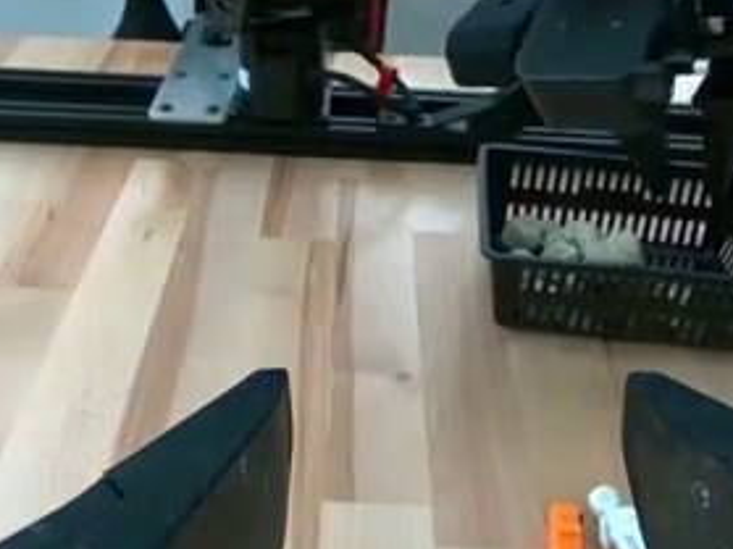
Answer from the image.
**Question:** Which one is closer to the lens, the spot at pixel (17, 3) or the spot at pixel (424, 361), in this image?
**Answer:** The spot at pixel (424, 361).

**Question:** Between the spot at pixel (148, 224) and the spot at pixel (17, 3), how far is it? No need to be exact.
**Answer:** 294 cm.

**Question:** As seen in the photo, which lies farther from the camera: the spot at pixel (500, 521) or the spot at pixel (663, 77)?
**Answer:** The spot at pixel (500, 521).

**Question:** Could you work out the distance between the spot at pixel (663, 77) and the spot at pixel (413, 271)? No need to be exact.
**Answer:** 21 cm.

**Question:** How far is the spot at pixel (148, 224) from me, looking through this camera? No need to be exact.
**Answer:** 49 cm.

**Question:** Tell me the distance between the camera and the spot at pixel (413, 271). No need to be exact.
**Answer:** 46 cm.

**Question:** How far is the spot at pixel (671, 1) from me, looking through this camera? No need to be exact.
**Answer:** 28 cm.

